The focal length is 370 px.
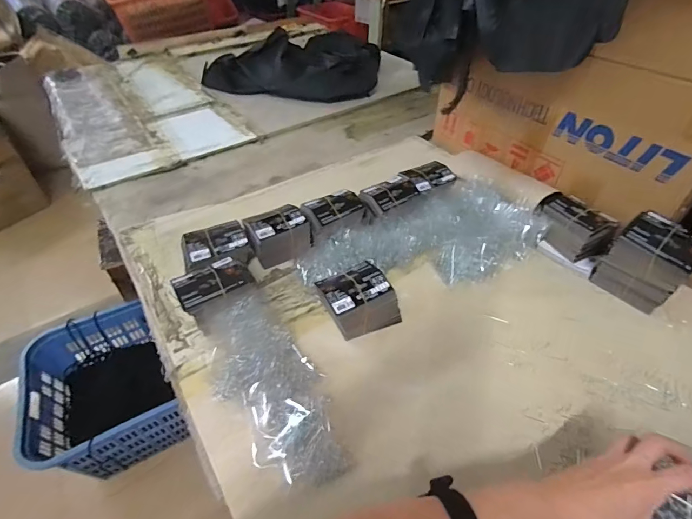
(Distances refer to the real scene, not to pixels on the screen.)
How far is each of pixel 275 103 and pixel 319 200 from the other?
60.9 cm

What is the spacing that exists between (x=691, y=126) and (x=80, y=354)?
1.546 meters

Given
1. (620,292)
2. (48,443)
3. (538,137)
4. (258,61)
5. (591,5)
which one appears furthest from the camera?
(258,61)

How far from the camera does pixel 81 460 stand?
91.1cm

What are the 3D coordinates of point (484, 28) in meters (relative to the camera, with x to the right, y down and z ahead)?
(0.246, -0.411, 0.666)

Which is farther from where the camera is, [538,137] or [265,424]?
[538,137]

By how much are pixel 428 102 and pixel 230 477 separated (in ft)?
3.651

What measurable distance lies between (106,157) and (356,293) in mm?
785

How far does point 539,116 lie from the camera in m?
0.771

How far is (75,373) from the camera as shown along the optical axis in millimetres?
1162

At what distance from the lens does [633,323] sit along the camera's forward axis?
0.609 metres

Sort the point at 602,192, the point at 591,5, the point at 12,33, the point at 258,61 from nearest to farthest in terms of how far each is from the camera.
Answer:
the point at 591,5 < the point at 602,192 < the point at 258,61 < the point at 12,33

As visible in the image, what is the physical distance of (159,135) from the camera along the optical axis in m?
1.027

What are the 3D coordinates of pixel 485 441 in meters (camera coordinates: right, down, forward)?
(0.178, 0.233, 0.479)

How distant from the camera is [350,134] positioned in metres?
1.060

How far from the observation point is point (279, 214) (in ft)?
2.198

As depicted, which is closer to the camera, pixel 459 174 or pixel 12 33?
pixel 459 174

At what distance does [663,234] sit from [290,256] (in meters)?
0.591

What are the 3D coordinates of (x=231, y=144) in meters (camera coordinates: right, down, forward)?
(-0.308, -0.309, 1.008)

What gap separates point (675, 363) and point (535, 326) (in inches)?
8.05

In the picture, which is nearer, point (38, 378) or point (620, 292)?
point (620, 292)

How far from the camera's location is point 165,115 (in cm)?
111.3

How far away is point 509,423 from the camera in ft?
1.619
